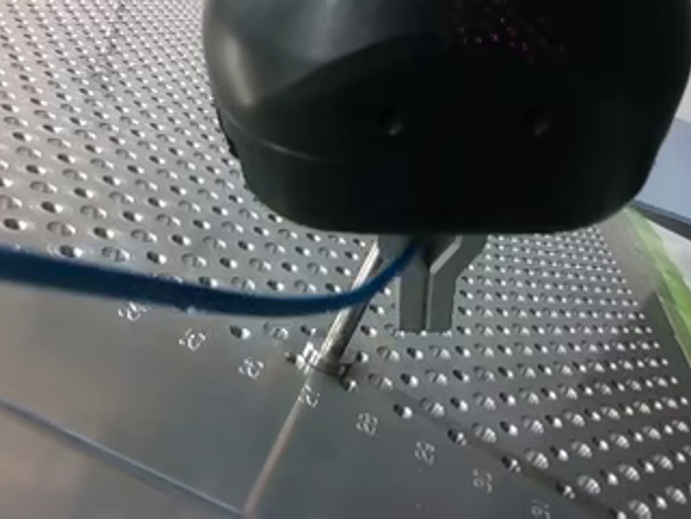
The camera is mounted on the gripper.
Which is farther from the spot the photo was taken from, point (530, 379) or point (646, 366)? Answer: Point (646, 366)
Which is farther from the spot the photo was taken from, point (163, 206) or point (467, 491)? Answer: Point (163, 206)
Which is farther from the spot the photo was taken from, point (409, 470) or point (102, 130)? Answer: Point (102, 130)
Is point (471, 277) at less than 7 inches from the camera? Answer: No
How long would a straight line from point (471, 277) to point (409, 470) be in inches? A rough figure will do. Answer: 7 inches
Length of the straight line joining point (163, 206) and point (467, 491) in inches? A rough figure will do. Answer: 7 inches
